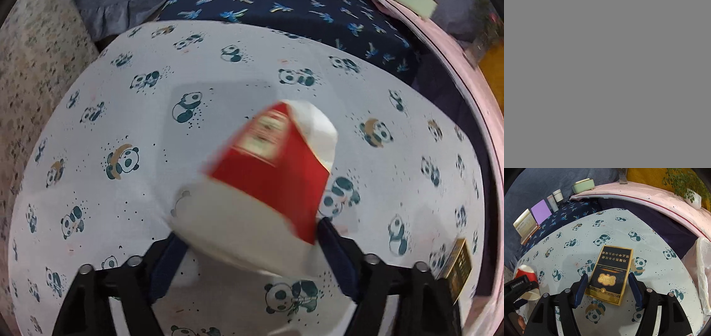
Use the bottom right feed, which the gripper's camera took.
**Where along the depth axis is the pink cover at x=646, y=196, counting from the camera in centimetres?**
23

**The spot at x=556, y=274 is how far from the camera in centimetres?**
14

**the depth at the spot at x=650, y=270 in centimetres?**
12

**nearer the camera? the spot at x=575, y=232 or the spot at x=609, y=283**
spot at x=609, y=283

